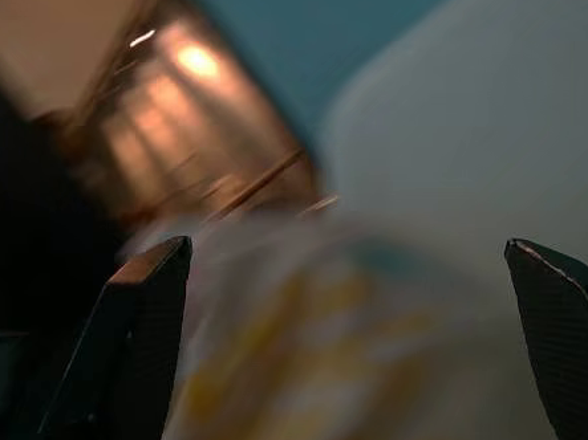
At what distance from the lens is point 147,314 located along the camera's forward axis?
0.085 m

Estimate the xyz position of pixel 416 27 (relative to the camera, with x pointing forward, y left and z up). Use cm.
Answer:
(43.0, -10.0, 15.8)

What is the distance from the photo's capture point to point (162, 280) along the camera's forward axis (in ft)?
0.307

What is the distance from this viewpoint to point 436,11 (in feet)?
1.363

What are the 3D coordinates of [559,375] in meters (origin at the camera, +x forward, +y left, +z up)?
(0.092, -0.045, -0.026)

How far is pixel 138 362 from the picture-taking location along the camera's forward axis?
0.265 ft

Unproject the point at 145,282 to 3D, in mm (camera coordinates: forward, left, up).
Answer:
(87, 24, -10)

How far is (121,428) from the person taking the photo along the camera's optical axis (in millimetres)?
75

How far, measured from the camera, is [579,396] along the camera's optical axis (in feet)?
0.279

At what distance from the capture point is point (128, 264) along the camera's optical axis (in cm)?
10.0

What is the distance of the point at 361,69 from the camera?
0.487m

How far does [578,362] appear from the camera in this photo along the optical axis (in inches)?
3.37
